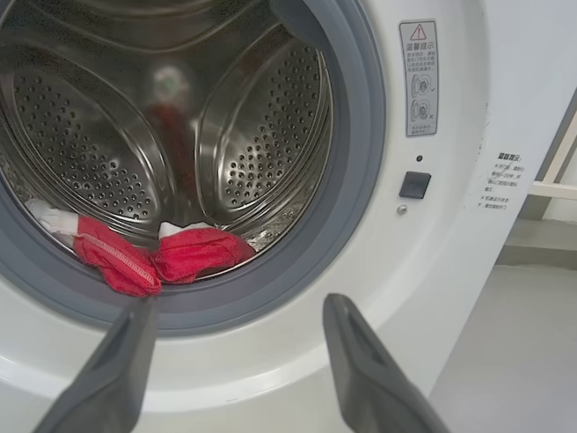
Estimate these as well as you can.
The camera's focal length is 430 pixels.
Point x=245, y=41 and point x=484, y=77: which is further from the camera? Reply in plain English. It would be point x=245, y=41.
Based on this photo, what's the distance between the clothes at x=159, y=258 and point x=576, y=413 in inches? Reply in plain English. Roughly 33.3 inches in a straight line.
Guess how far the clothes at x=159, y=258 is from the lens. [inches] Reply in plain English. 16.1 inches from the camera.
